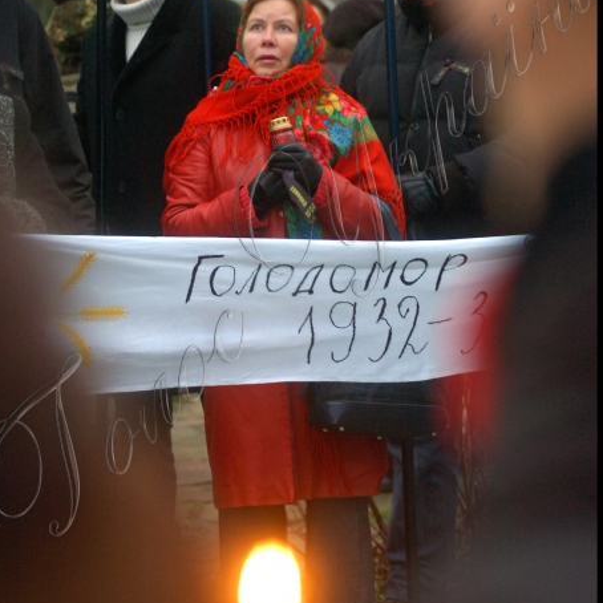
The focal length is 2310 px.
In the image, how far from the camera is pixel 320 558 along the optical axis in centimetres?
483

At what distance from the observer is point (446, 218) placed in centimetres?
490

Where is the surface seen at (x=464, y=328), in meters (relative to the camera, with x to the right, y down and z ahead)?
(0.34, 0.06, 4.84)

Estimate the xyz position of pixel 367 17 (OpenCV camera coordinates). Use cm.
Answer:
(19, -84, 682)

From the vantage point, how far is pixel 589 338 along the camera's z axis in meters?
4.91

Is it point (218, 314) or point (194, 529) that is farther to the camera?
point (194, 529)

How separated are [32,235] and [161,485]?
855 mm

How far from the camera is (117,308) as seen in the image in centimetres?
435

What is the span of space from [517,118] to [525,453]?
2.36 ft

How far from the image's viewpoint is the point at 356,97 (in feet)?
18.0

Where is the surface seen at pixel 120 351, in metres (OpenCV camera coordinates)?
(-0.34, 0.09, 4.36)

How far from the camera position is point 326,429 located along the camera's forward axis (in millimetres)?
4634

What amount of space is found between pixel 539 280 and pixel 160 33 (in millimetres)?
1100

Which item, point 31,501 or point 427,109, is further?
point 427,109

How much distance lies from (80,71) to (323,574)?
1.62 meters

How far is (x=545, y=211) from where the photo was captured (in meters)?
4.92

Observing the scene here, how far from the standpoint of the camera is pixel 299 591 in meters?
4.88

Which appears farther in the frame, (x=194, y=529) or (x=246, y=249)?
(x=194, y=529)

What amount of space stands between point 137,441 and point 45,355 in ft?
2.08

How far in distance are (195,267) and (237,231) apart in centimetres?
11

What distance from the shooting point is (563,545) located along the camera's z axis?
4.94 meters
